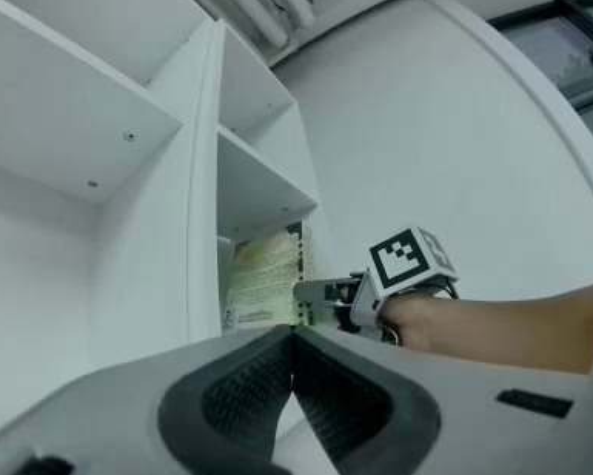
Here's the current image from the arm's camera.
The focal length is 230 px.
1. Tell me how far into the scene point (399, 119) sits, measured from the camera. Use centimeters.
about 74.5 centimeters
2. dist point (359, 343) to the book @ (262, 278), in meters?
about 0.328 meters
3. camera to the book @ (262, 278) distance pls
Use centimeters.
about 40.8 centimeters
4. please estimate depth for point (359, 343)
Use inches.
about 3.7 inches
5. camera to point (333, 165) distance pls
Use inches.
about 33.7 inches
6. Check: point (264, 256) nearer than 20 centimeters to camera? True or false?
false
